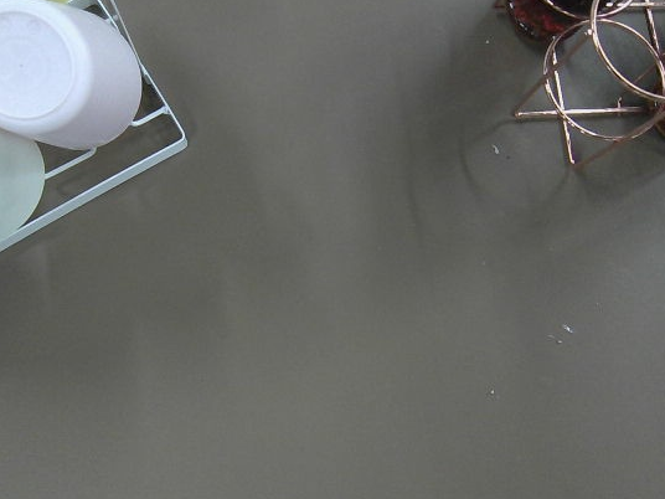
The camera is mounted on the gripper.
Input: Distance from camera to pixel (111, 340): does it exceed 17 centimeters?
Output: yes
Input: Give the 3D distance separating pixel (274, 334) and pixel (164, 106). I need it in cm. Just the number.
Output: 17.8
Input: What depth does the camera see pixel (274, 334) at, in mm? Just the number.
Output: 394
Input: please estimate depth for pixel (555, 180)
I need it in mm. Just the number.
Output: 438
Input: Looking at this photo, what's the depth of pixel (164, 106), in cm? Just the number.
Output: 40.6
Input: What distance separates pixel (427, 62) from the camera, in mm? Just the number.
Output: 444
